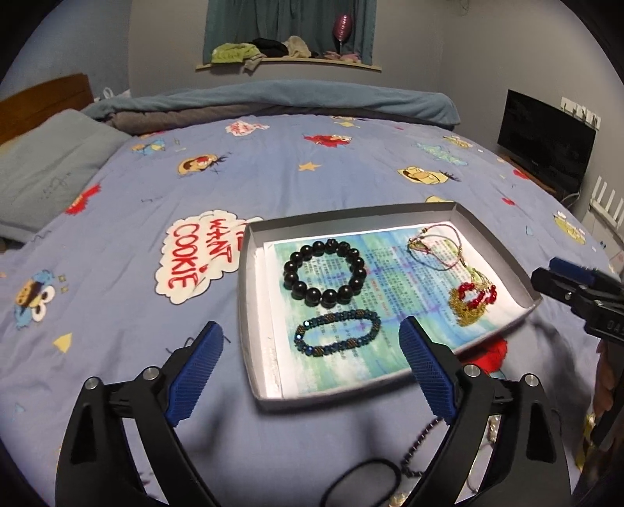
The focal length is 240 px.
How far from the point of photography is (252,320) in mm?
190

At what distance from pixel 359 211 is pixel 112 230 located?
0.370m

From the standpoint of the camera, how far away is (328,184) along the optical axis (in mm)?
398

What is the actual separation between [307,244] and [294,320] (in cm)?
10.0

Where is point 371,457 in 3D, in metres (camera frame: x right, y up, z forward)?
(0.041, -0.139, 0.120)

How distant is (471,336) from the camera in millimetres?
184

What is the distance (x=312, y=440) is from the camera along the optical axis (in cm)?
13.2

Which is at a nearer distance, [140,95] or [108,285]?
[108,285]

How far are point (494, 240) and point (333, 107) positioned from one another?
0.893 meters

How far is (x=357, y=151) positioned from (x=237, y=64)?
177.2 centimetres

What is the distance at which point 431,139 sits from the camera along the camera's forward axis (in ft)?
2.351

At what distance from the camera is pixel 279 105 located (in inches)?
33.25

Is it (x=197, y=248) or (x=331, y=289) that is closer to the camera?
(x=331, y=289)

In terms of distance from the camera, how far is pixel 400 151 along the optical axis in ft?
1.856

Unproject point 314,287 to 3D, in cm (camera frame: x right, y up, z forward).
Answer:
(0.3, -2.7, 21.7)

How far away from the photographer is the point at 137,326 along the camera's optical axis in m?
0.181

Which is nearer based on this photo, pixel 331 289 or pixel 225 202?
pixel 331 289

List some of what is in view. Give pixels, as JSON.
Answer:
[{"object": "black hair tie", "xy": [363, 483]}, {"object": "blue-brown beaded bracelet", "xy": [337, 334]}, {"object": "pillow", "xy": [46, 167]}, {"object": "pink cord bracelet", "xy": [436, 249]}, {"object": "dark bead chain", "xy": [419, 449]}, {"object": "black bead bracelet", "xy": [325, 273]}]
